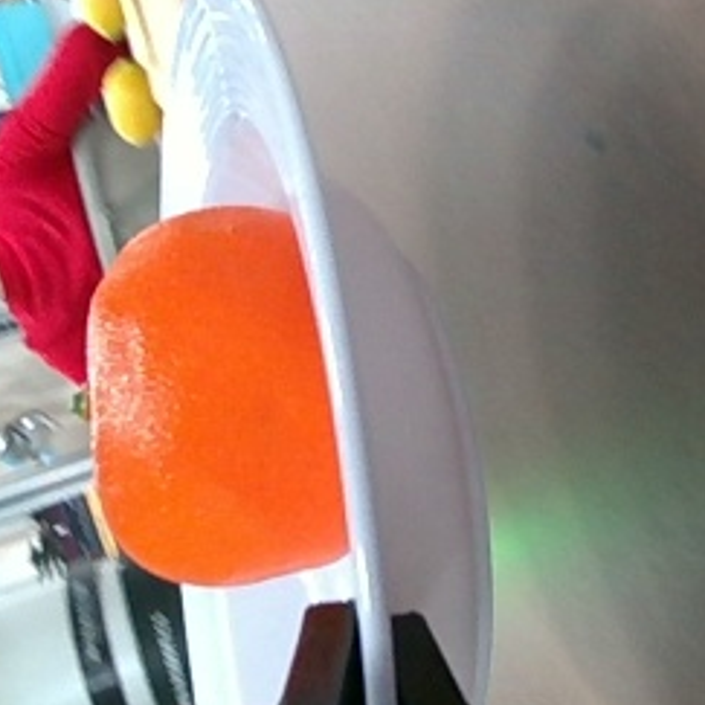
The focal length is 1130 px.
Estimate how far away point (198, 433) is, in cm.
18.0
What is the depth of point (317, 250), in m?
0.151
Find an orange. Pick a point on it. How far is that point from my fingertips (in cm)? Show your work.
Where the fingertips would meet: at (382, 663), depth ≈ 16.4 cm
Orange: at (207, 378), depth ≈ 18.1 cm
Forward = object depth - fingertip depth = 18.1 - 16.4 = 1.7 cm
Right of the fingertips ≈ -2.9 cm
Down from the fingertips ≈ -4.0 cm
Straight-line distance = √(forward² + right² + down²) = √(1.7² + (-2.9)² + (-4.0)²) = 5.2 cm
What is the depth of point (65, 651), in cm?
68.7
